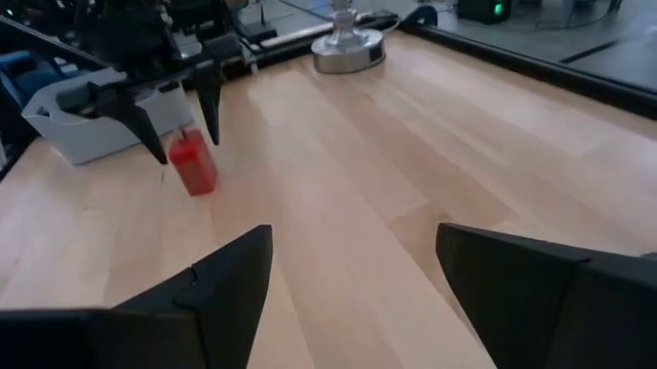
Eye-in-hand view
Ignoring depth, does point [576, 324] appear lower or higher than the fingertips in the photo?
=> lower
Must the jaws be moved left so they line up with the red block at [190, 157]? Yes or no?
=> yes
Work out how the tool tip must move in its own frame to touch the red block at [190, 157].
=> left: 5.8 inches / down: 1.4 inches / forward: 8.8 inches
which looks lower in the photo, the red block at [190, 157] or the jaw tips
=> the jaw tips
